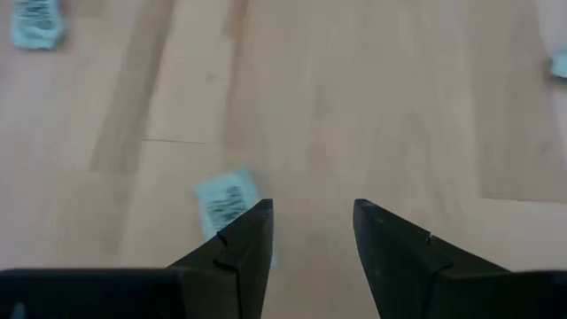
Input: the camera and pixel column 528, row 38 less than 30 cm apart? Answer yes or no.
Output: Yes
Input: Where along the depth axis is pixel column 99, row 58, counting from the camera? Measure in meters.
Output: 0.175 m
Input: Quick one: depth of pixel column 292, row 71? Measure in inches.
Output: 6.8 in
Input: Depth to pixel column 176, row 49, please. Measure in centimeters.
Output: 17.6 cm
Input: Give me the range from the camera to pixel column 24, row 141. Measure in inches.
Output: 6.3 in
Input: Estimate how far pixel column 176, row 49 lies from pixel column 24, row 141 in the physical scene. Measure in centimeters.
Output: 10.0 cm
